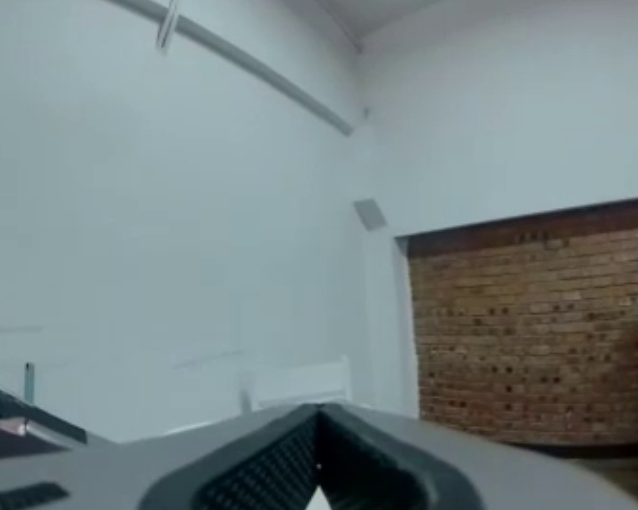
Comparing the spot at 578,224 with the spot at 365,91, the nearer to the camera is the spot at 578,224.
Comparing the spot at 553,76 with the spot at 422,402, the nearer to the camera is the spot at 553,76.
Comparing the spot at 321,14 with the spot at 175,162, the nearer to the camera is the spot at 175,162.
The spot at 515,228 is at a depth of 1.48 metres.
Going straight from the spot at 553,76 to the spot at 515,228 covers 0.95 metres.
